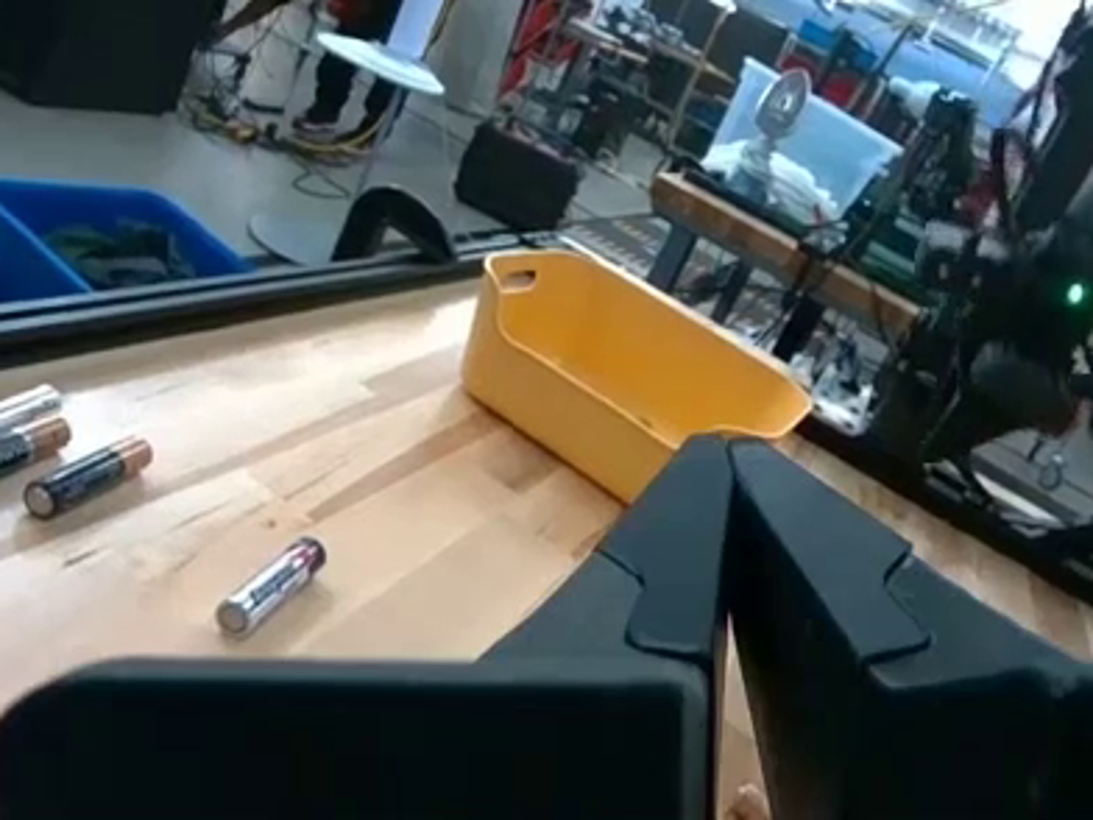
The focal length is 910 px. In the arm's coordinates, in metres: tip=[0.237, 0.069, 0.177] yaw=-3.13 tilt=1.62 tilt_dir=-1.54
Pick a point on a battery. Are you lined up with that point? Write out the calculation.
Battery: pixel (252, 601)
Where the gripper would land, going straight down: below the image
Gap right in the image ~ -0.081 m
Gap up in the image ~ 0.168 m
Image right, in the arm's axes = (cos(yaw), sin(yaw)) = (cos(-3.13), sin(-3.13)) = (-1.000, -0.012)
Image up, in the arm's axes = (-sin(yaw), cos(yaw)) = (0.012, -1.000)
Move = gap right * image right + gap up * image up = -0.081 * (-1.000, -0.012) + 0.168 * (0.012, -1.000) = (0.083, -0.167) m
Target = tip + move = (0.237, 0.069) + (0.083, -0.167) = (0.320, -0.098) m
Length of the move = sqrt(0.083**2 + (-0.167)**2) = 0.186 m
Lined up (within 0.02 m)? 0.186 >= 0.02, so no
